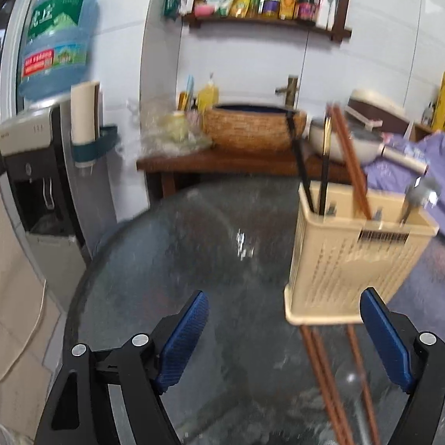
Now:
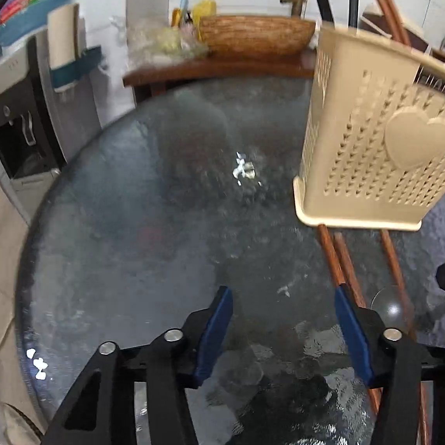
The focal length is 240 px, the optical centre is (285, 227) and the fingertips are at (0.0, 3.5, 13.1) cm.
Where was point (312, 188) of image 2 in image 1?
[295, 301]
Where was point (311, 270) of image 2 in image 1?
[297, 353]
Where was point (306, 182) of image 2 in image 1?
[293, 294]
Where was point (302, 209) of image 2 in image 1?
[289, 310]
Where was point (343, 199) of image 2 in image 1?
[318, 306]
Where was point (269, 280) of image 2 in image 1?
[266, 354]
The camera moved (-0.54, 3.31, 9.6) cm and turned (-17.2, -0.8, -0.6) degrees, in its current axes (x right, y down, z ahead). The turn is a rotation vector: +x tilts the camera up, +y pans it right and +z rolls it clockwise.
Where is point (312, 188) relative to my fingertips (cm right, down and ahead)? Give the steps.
Same point in image 1: (295, 301)
Lens distortion: too large to triangulate
Depth: about 18.0 cm
Right of the camera = (x - centre x) * depth / focal length = (312 - 285) * 18.0 / 240 = 2.0 cm
Down from the camera = (y - centre y) * depth / focal length = (188 - 227) * 18.0 / 240 = -2.9 cm
Offset = (right, down, depth) - fingertips = (2.0, -2.9, 18.0) - (0.0, 3.5, 13.1) = (2.0, -6.4, 4.9) cm
Would the fingertips close on that exact spot? no
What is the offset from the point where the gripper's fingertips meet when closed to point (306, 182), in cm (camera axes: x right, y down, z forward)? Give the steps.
Same point in image 1: (293, 294)
Lens distortion: too large to triangulate
Depth: about 18.6 cm
Right of the camera = (x - centre x) * depth / focal length = (306 - 285) * 18.6 / 240 = 1.6 cm
Down from the camera = (y - centre y) * depth / focal length = (182 - 227) * 18.6 / 240 = -3.5 cm
Offset = (right, down, depth) - fingertips = (1.6, -3.5, 18.6) - (0.0, 3.5, 13.1) = (1.6, -7.0, 5.5) cm
Would the fingertips close on that exact spot? no
